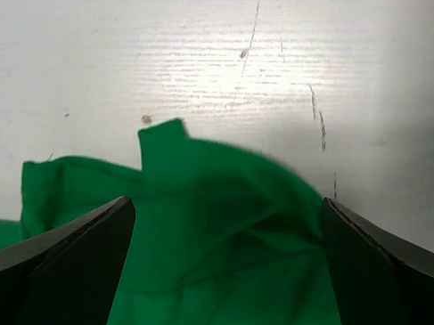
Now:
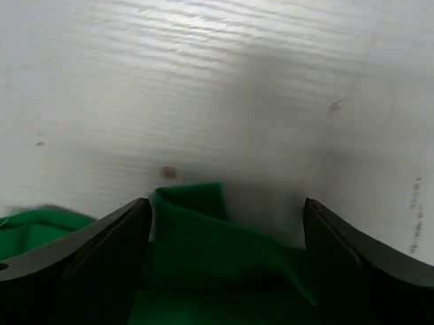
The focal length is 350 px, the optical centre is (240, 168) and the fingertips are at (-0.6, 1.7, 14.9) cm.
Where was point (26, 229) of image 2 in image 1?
[61, 168]
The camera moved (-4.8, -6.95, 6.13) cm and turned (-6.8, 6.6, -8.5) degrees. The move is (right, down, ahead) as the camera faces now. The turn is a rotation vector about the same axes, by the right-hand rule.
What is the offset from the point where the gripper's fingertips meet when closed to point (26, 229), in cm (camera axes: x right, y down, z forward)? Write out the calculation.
Same point in image 1: (61, 168)
Lens distortion: small
Without the rotation = (61, 168) rotated by (6.8, -6.6, 8.5) degrees = (10, 93)
Parallax in y = 93 - 229 = -136 px
Pixels from centre = 93 - 168 = -75 px
Depth = (focal length * move down - pixels from centre * move ahead) / parallax = (350 * (-6.95) - (-75) * 6.13) / (-136) = (-2432.5 - (-459.75)) / (-136) = -1972.75 / (-136) = 14.5 cm
Right of the camera: about -9.0 cm
Down from the camera: about 2.6 cm
Offset = (right, down, depth) - fingertips = (-9.0, 2.6, 14.5) - (-0.6, 1.7, 14.9) = (-8.4, 0.9, -0.4) cm
Between the fingers? no
